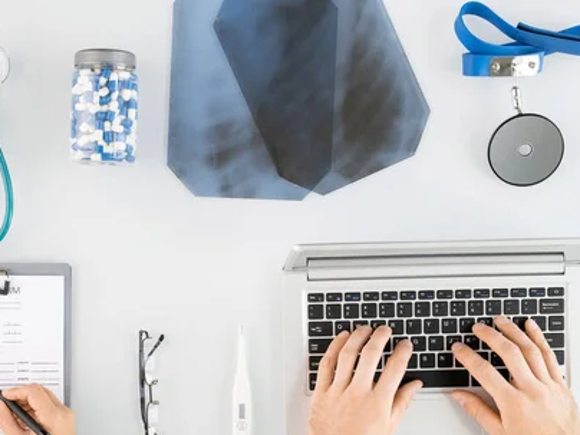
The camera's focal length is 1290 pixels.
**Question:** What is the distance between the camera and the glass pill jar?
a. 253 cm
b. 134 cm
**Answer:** b.

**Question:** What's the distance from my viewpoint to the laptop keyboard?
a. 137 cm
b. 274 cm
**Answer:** a.

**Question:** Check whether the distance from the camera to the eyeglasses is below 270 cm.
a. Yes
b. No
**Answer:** a.

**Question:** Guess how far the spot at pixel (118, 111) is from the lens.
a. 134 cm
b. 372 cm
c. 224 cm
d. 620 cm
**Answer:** a.

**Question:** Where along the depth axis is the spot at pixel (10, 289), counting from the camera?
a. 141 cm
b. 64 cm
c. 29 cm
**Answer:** a.

